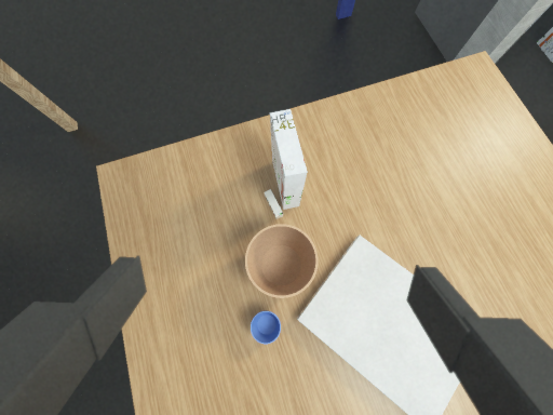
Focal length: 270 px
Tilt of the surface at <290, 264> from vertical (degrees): 90
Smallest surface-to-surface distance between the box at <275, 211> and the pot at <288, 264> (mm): 38
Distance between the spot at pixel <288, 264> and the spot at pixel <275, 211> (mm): 96
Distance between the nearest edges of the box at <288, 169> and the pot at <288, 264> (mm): 49
